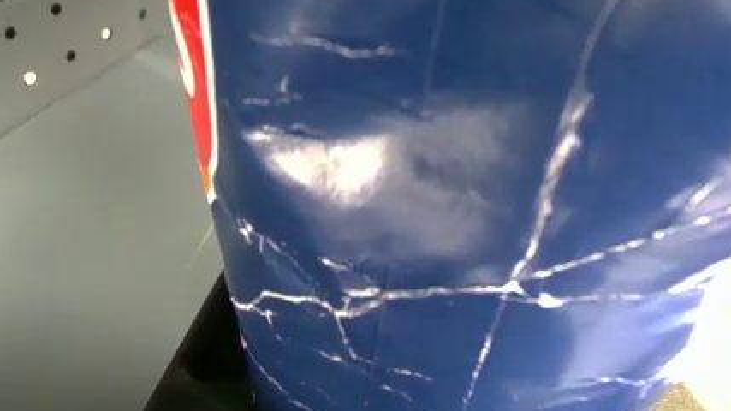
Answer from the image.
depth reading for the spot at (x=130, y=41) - 30.4 cm
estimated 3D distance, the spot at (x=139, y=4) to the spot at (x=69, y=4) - 4.4 cm
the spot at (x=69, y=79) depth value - 27.5 cm
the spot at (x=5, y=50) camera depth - 24.2 cm
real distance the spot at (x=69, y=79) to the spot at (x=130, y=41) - 4.4 cm
